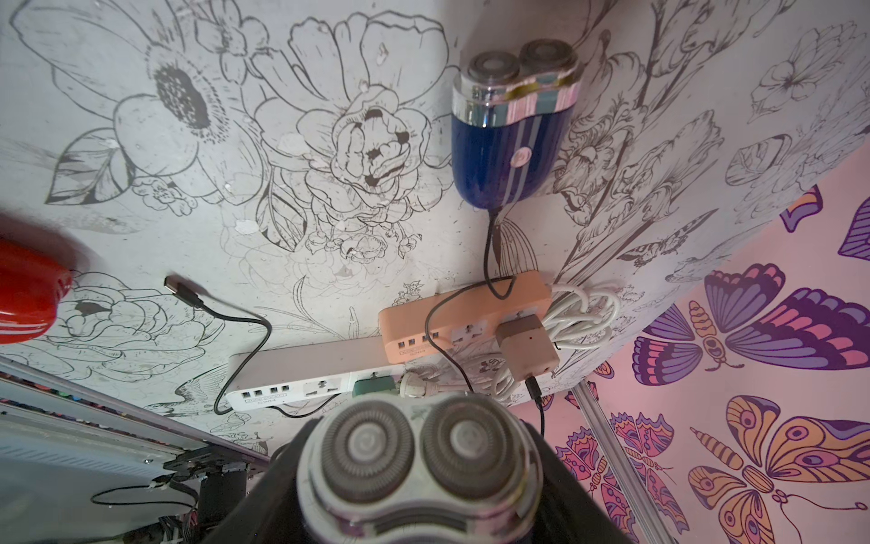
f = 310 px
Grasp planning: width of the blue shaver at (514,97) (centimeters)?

5.3 centimeters

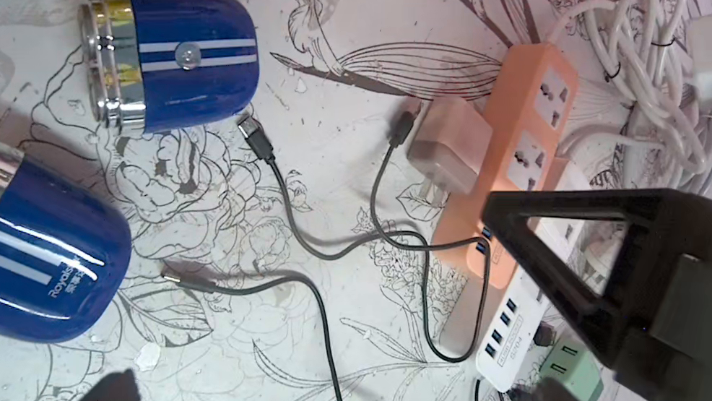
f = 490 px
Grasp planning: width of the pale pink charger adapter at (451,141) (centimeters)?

4.5 centimeters

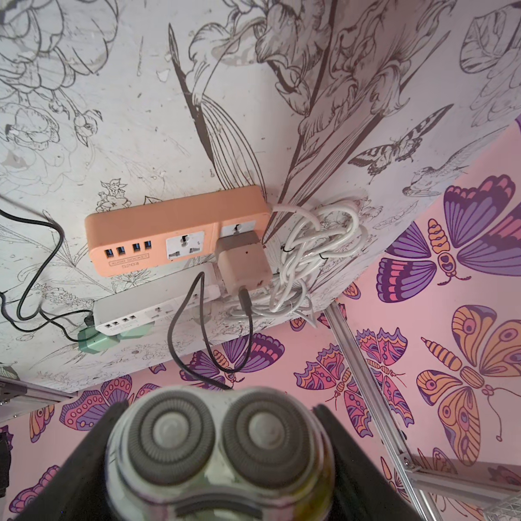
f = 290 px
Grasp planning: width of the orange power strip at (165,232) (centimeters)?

5.5 centimeters

